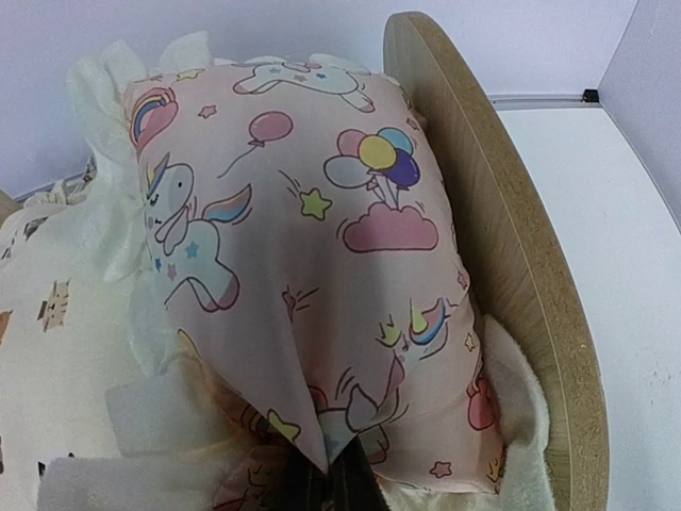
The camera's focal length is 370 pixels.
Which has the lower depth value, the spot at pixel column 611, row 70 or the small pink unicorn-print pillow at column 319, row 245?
The small pink unicorn-print pillow at column 319, row 245
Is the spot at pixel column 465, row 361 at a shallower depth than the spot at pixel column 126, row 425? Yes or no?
Yes
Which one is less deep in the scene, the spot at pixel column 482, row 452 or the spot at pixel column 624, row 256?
The spot at pixel column 482, row 452
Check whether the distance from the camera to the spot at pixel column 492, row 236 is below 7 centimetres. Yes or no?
No
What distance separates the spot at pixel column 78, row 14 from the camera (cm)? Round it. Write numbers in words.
Twenty-nine centimetres
